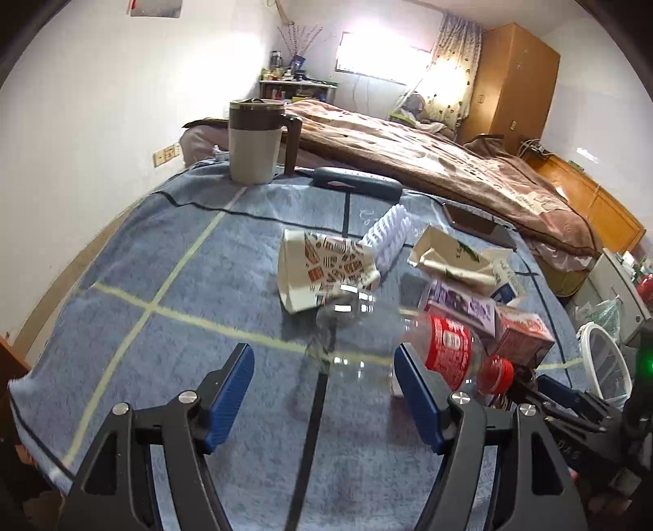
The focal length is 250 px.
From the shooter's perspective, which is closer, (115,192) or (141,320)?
(141,320)

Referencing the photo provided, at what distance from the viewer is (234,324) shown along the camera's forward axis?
18.8 centimetres

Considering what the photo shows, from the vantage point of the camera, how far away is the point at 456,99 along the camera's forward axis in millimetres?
1855

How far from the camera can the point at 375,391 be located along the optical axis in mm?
166

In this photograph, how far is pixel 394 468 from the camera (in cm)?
12.5

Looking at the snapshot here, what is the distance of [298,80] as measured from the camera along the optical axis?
1874 mm

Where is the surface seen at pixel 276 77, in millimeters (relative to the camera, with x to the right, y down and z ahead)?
(-458, -2002, 1828)

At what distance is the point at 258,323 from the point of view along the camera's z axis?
193 mm

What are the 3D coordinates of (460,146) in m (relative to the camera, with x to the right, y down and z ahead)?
(1.091, -1.087, 1.579)

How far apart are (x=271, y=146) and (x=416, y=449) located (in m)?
0.379

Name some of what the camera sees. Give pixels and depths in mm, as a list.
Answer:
- crushed patterned paper cup (322, 270): 224 mm
- blue towel-covered table (183, 278): 209 mm
- brown-and-grey mug (257, 138): 304 mm
- white brush (387, 237): 257 mm
- dark remote-like case (359, 184): 373 mm
- bed (429, 163): 877 mm

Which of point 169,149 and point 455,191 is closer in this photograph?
point 455,191

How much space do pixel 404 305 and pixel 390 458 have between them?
0.140 metres

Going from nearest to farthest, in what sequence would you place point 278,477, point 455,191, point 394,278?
point 278,477, point 394,278, point 455,191

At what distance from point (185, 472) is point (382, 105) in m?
2.940

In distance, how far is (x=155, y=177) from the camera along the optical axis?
1129 millimetres

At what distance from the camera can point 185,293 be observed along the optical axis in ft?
0.650

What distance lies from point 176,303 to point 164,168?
146.8cm
